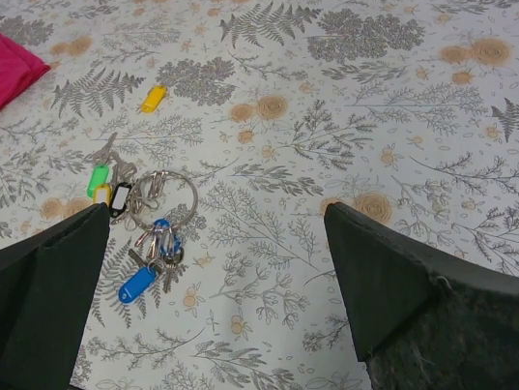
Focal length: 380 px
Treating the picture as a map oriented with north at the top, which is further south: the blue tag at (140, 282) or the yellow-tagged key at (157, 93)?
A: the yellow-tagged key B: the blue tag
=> B
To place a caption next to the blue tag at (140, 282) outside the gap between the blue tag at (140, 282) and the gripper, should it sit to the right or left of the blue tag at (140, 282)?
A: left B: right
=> A
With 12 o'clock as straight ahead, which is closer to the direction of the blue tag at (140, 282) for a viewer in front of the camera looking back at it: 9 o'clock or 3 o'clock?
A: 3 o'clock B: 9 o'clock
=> A
